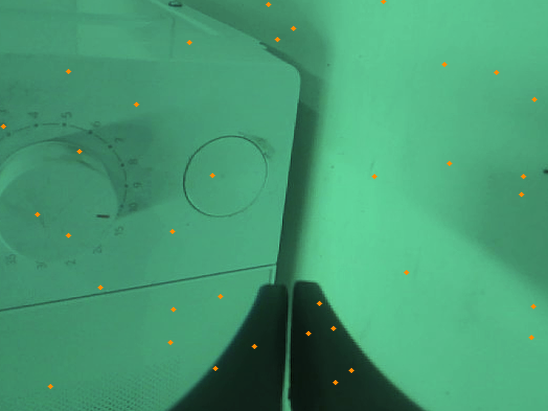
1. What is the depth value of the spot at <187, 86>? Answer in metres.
0.186
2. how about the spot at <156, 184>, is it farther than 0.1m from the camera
Yes
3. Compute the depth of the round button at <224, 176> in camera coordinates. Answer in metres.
0.208
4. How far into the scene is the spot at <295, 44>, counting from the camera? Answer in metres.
0.239
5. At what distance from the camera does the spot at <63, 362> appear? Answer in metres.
0.216
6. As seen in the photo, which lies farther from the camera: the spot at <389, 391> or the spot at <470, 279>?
spot at <470, 279>
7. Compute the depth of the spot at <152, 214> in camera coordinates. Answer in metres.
0.202
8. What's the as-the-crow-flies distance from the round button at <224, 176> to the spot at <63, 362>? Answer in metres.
0.099
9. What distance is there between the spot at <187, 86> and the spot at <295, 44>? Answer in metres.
0.074
